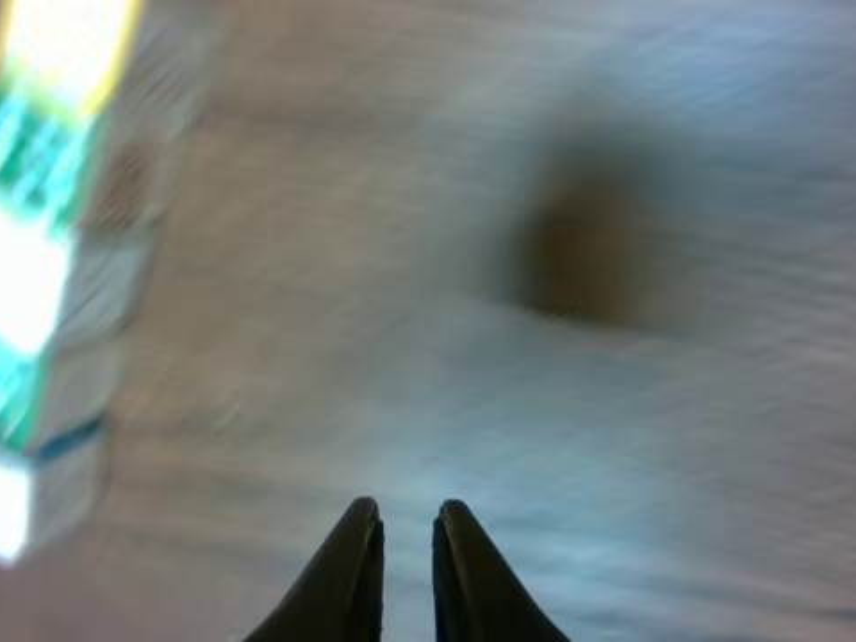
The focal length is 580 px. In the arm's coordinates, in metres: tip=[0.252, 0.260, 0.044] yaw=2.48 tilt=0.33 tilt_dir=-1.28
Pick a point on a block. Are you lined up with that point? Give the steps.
Block: pixel (15, 498)
Going straight down, the gripper lands at: (464, 409)
Gap right in the image: about -0.122 m
Gap up in the image: about -0.030 m
Image right, in the arm's axes = (cos(yaw), sin(yaw)) = (cos(2.48), sin(2.48)) = (-0.789, 0.614)
Image up, in the arm's axes = (-sin(yaw), cos(yaw)) = (-0.614, -0.789)
Move = gap right * image right + gap up * image up = -0.122 * (-0.789, 0.614) + (-0.030) * (-0.614, -0.789) = (0.115, -0.051) m
Target = tip + move = (0.252, 0.260) + (0.115, -0.051) = (0.367, 0.209) m
Distance to move = sqrt(0.115^2 + (-0.051)^2) = 0.126 m
Lined up (within 0.02 m)? 0.126 >= 0.02, so no
